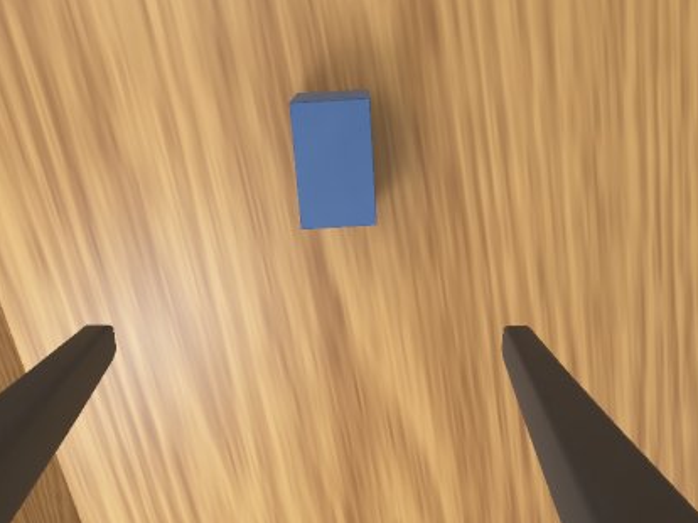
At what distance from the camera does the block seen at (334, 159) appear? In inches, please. Around 9.1 inches.
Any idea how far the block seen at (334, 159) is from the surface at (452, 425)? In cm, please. About 14.8 centimeters, straight-line.
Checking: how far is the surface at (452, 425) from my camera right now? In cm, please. Maybe 30.8 centimeters.
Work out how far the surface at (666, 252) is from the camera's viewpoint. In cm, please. Around 27.6 centimeters.
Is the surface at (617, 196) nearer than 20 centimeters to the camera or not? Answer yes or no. No.
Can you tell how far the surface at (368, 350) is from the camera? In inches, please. Its depth is about 11.6 inches.
